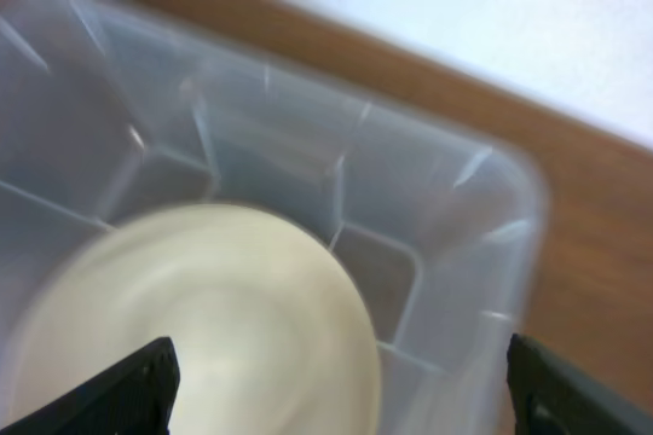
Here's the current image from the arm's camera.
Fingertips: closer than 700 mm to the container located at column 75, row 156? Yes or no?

Yes

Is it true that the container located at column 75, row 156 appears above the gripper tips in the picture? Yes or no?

Yes

